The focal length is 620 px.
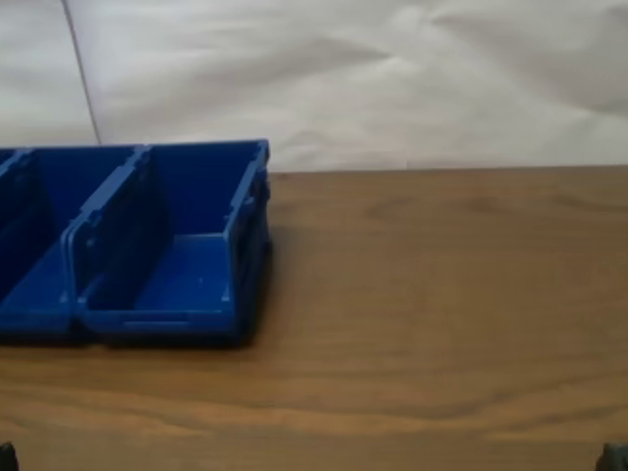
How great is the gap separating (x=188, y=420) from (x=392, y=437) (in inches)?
4.31

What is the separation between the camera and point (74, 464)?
12.13 inches

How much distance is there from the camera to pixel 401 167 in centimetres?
59.5

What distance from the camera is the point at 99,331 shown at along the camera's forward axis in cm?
36.9

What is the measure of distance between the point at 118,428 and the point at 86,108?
1.202ft

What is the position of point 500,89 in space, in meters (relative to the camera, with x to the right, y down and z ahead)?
(0.164, -0.128, 0.549)

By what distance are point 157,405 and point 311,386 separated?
0.283 ft

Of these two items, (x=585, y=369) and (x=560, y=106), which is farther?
(x=560, y=106)

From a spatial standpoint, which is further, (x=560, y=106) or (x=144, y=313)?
(x=560, y=106)

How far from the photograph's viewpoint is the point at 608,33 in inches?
20.48

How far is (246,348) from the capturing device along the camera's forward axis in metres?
0.382

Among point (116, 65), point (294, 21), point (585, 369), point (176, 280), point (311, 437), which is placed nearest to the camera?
point (311, 437)

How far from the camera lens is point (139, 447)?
316 millimetres

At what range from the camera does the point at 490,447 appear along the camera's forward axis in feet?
0.993

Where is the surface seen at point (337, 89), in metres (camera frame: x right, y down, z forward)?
(0.021, -0.131, 0.563)

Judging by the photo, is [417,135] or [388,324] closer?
[388,324]

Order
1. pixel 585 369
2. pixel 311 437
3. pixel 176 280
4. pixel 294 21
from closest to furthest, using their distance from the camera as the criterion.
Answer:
pixel 311 437
pixel 585 369
pixel 176 280
pixel 294 21

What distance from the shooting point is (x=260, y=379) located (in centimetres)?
35.7

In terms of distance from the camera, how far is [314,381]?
0.352m

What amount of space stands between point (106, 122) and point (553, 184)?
421mm

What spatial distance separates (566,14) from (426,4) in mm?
115

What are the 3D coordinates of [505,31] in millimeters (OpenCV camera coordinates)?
(161, -171, 525)

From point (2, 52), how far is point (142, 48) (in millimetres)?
137
